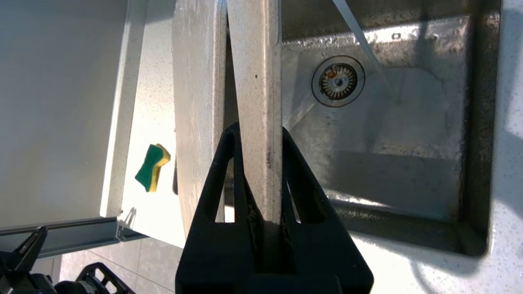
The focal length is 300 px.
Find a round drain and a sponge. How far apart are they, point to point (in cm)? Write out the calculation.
Round drain: pixel (338, 79), depth ≈ 68.7 cm
Sponge: pixel (158, 156), depth ≈ 65.9 cm
Gap in the image plane ≈ 43.9 cm
Depth gap = 68.7 - 65.9 = 2.8 cm
Total distance = sqrt(gap in the image plane^2 + depth gap^2) = sqrt(43.9^2 + 2.8^2) = 44.0 cm
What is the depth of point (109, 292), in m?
0.68
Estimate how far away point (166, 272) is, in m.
1.83
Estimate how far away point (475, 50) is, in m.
0.51
